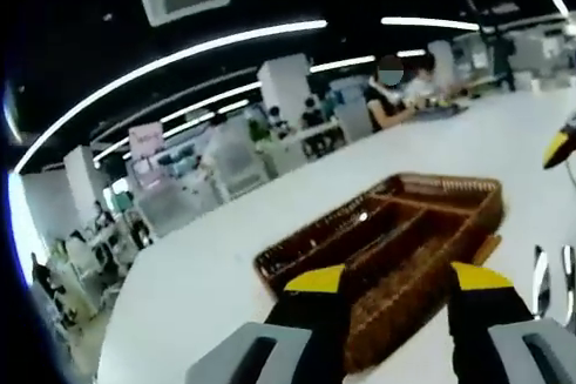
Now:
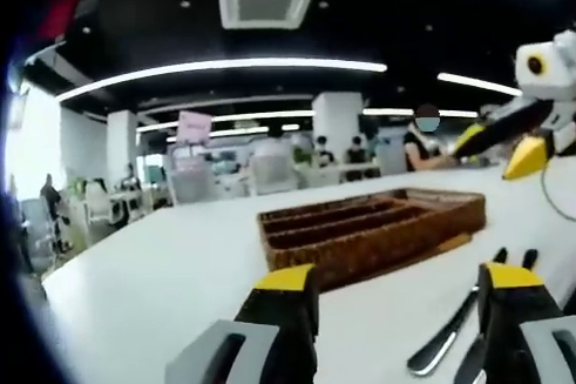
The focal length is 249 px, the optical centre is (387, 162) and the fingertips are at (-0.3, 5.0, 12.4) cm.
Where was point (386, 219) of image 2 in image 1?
[408, 242]
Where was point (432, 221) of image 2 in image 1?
[463, 237]
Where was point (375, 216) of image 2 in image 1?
[393, 239]
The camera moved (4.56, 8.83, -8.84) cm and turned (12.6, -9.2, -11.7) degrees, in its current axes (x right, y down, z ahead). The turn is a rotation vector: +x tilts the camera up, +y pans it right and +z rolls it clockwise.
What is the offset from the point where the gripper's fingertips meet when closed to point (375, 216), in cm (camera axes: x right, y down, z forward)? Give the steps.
In image 1: (393, 239)
Lens distortion: small
Corrected for the turn = (393, 239) rotated by (-12.6, 9.2, 11.7) degrees = (412, 310)
Shift in y = 310 - 216 = 94 px
Pixels from centre = 310 - 162 = 148 px
Depth = (focal length * move down - pixels from centre * move ahead) / shift = (249 * 8.83 - 148 * (-8.84)) / 94 = (2198.67 - (-1308.32)) / 94 = 3506.99 / 94 = 37.3 cm
Right of the camera = (x - centre x) * depth / focal length = (375 - 387) * 37.3 / 249 = -1.8 cm
Down from the camera = (y - centre y) * depth / focal length = (216 - 162) * 37.3 / 249 = 8.1 cm
From the fingertips = (right, down, depth) - fingertips = (-1.8, 8.1, 37.3) - (-0.3, 5.0, 12.4) = (-1.5, 3.1, 24.9) cm
Would the fingertips close on that exact spot? no
